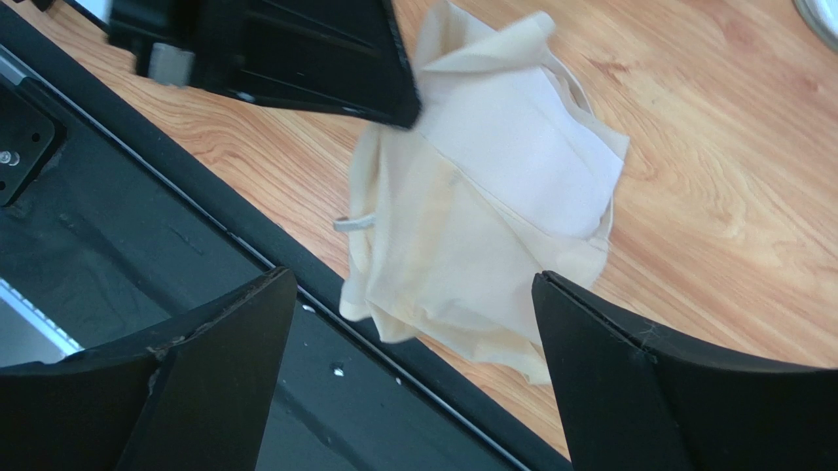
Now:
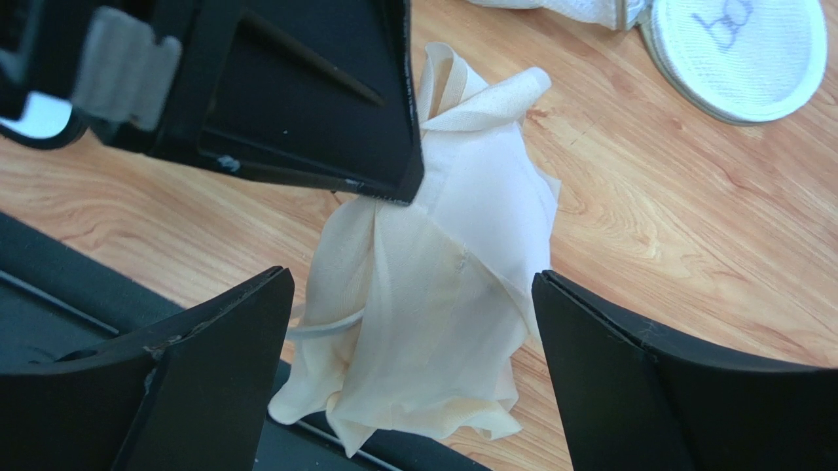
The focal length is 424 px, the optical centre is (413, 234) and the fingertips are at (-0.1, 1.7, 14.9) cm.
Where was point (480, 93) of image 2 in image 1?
[481, 38]
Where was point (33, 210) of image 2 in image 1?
[178, 131]
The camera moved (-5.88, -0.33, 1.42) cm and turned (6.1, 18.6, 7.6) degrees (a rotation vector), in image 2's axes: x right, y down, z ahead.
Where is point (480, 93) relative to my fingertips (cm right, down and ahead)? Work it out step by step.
In image 1: (481, 38)
Lens distortion: small
With the camera's turn undone = (481, 38) rotated by (-6.1, -18.6, -7.6) degrees = (320, 91)
Parallax in x = 320 - 480 = -160 px
Pixels from centre = 320 - 413 = -93 px
Depth = (focal length · move right - pixels from centre · move ahead) / parallax = (424 · (-5.88) - (-93) · 1.42) / (-160) = (-2493.12 - (-132.06)) / (-160) = -2361.06 / (-160) = 14.8 cm
Right of the camera = (x - centre x) · depth / focal length = (480 - 413) · 14.8 / 424 = 2.3 cm
Down from the camera = (y - centre y) · depth / focal length = (93 - 234) · 14.8 / 424 = -4.9 cm
From the fingertips = (right, down, depth) - fingertips = (2.3, -4.9, 14.8) - (-0.1, 1.7, 14.9) = (2.4, -6.6, -0.1) cm
Between the fingers? no
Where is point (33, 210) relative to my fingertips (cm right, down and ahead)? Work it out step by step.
In image 1: (178, 131)
Lens distortion: small
With the camera's turn undone = (178, 131) rotated by (-6.1, -18.6, -7.6) degrees = (-57, 206)
Parallax in x = -57 - 33 = -90 px
Pixels from centre = -57 - 413 = -470 px
Depth = (focal length · move right - pixels from centre · move ahead) / parallax = (424 · (-5.88) - (-470) · 1.42) / (-90) = (-2493.12 - (-667.4)) / (-90) = -1825.72 / (-90) = 20.3 cm
Right of the camera ≈ -18.5 cm
Down from the camera ≈ -1.1 cm
From the fingertips = (right, down, depth) - fingertips = (-18.5, -1.1, 20.3) - (-0.1, 1.7, 14.9) = (-18.4, -2.8, 5.4) cm
Between the fingers? no
